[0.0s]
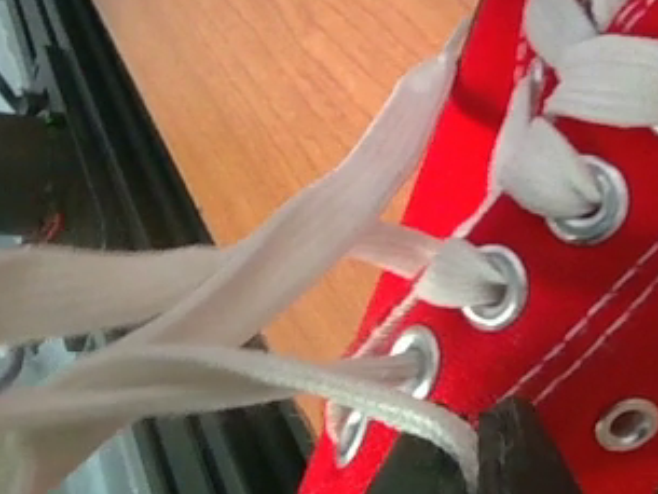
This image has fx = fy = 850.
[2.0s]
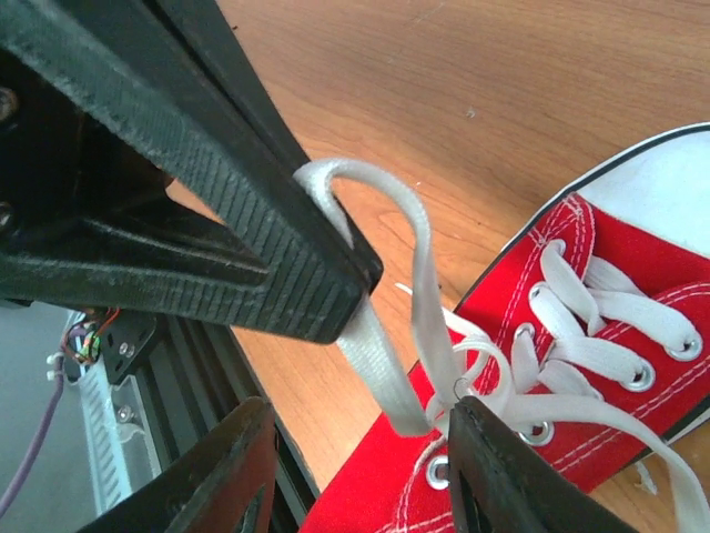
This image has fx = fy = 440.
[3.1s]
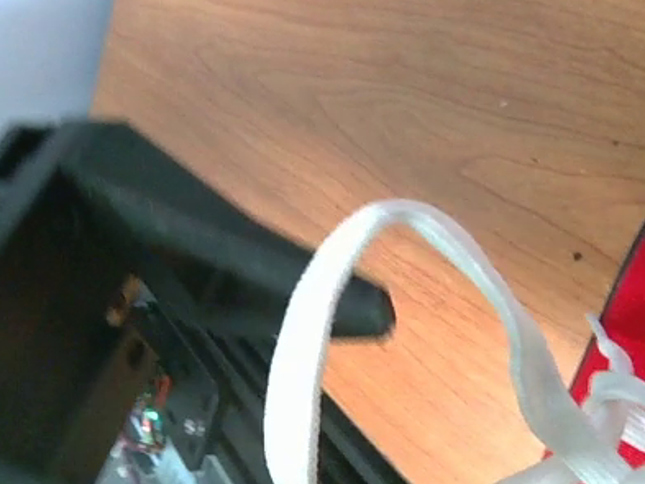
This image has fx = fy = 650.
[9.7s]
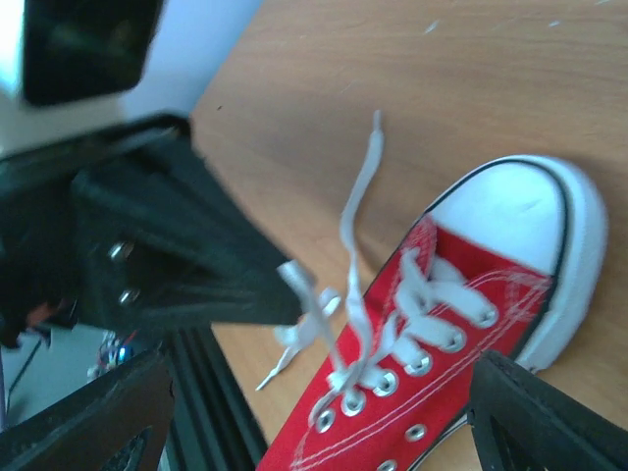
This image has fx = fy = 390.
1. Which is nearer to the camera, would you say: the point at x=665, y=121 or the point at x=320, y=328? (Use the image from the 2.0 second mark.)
point at x=320, y=328
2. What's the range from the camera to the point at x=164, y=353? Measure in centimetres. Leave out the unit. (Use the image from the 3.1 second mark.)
44.2
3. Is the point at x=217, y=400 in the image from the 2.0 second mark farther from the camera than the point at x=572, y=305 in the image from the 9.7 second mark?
yes
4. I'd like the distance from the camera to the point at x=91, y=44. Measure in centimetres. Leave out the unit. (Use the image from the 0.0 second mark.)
48.1
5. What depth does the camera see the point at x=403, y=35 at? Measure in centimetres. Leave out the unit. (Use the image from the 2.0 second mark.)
30.9
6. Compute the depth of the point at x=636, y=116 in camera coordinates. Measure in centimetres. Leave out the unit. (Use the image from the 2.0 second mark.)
19.5
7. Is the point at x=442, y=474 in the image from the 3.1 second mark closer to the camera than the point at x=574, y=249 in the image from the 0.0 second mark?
no
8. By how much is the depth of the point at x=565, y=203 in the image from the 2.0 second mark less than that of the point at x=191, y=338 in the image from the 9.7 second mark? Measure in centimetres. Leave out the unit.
21.0
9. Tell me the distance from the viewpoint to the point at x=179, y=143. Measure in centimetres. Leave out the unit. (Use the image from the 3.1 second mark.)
46.5
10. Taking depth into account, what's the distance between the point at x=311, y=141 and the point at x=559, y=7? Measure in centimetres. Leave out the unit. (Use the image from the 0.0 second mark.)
15.1
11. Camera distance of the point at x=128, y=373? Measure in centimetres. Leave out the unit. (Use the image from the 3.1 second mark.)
17.4
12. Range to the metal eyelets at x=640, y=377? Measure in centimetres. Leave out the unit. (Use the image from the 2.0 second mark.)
12.0
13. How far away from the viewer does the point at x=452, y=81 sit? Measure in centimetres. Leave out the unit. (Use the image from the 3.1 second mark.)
27.0
